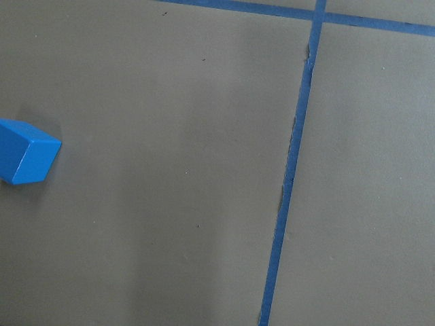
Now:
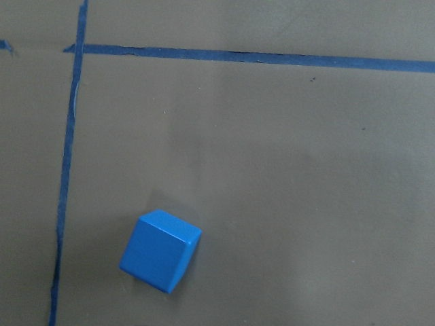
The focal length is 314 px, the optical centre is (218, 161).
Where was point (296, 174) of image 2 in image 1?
[145, 96]
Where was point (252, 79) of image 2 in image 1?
[113, 10]
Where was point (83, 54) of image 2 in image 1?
out of view
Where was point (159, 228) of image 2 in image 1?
[7, 127]
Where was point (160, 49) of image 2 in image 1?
out of view
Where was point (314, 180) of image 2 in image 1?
[160, 102]
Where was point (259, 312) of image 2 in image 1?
[107, 214]
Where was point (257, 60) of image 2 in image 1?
out of view
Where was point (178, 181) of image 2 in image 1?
[44, 98]
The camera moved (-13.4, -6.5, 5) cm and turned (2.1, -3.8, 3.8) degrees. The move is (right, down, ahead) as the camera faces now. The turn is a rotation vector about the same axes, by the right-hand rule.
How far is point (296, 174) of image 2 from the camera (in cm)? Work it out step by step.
Match in image 1: (145, 96)
Lens distortion: small
Corrected for the turn = (145, 96) rotated by (-2.1, 3.8, -3.8) degrees = (163, 113)
Parallax in x = 163 - 296 = -133 px
Pixels from centre = 163 - 218 = -55 px
Depth = (focal length · move right - pixels from centre · move ahead) / parallax = (314 · (-13.4) - (-55) · 5) / (-133) = (-4207.6 - (-275)) / (-133) = -3932.6 / (-133) = 29.6 cm
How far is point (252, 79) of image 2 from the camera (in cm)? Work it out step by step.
Match in image 1: (113, 10)
Lens distortion: small
Corrected for the turn = (113, 10) rotated by (-2.1, 3.8, -3.8) degrees = (128, 33)
Parallax in x = 128 - 252 = -124 px
Pixels from centre = 128 - 218 = -90 px
Depth = (focal length · move right - pixels from centre · move ahead) / parallax = (314 · (-13.4) - (-90) · 5) / (-124) = (-4207.6 - (-450)) / (-124) = -3757.6 / (-124) = 30.3 cm
